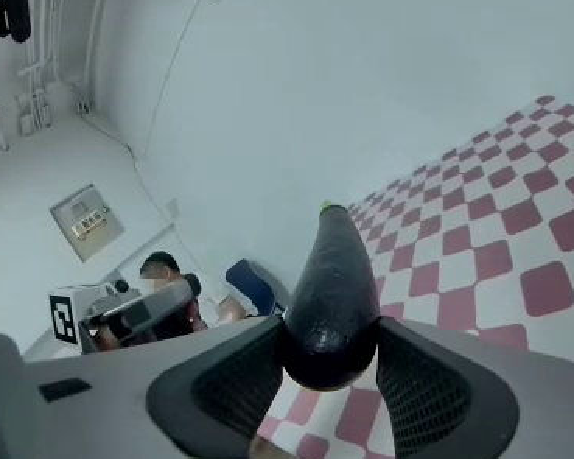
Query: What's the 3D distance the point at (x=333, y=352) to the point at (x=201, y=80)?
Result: 1306 mm
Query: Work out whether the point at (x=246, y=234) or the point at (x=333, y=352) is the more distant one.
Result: the point at (x=246, y=234)
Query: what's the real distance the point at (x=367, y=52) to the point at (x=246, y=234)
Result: 1296 mm
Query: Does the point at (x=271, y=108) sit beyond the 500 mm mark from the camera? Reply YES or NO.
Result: YES
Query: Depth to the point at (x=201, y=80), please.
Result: 1031 mm
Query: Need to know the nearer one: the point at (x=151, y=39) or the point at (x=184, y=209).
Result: the point at (x=151, y=39)
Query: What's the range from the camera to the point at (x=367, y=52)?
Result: 621 mm
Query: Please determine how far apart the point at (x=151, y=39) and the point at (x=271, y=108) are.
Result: 891 mm
